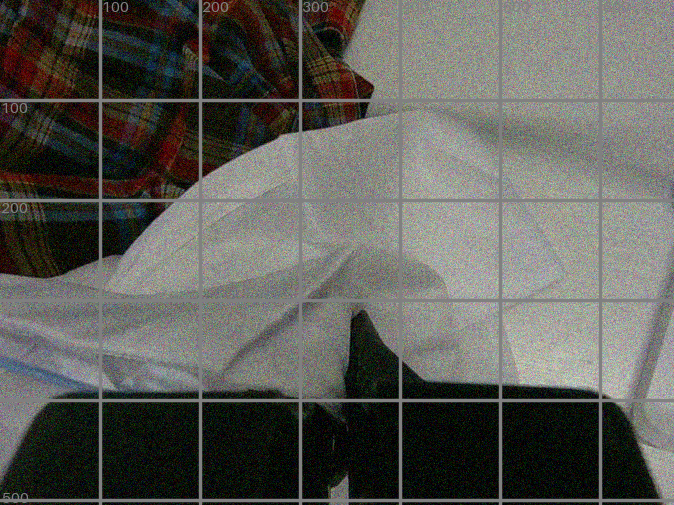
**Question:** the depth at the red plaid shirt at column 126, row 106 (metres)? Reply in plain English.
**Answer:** The red plaid shirt at column 126, row 106 sits 0.337 metres from the camera.

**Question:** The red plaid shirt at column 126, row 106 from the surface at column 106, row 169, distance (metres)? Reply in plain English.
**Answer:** A straight line from the red plaid shirt at column 126, row 106 to the surface at column 106, row 169 would be 0.055 metres long.

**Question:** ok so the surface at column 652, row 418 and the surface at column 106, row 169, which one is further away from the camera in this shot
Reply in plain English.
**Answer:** Of the surface at column 652, row 418 and the surface at column 106, row 169, the one with the larger depth is the surface at column 106, row 169.

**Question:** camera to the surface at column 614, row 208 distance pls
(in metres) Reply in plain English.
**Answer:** Measured from the camera, the surface at column 614, row 208 is 0.329 metres away.

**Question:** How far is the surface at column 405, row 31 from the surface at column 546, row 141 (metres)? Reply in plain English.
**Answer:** From the surface at column 405, row 31 to the surface at column 546, row 141 it is 0.196 metres.

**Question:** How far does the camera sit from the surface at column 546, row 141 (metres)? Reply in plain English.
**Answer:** Looking through the camera, the surface at column 546, row 141 is about 0.361 metres away.

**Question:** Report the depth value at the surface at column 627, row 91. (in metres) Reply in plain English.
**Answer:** The surface at column 627, row 91 has a depth from the camera of 0.352 metres.

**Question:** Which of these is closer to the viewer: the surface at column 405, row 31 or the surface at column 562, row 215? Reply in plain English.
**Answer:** Checking the surface at column 405, row 31 against the surface at column 562, row 215, the one with less depth is the surface at column 562, row 215.

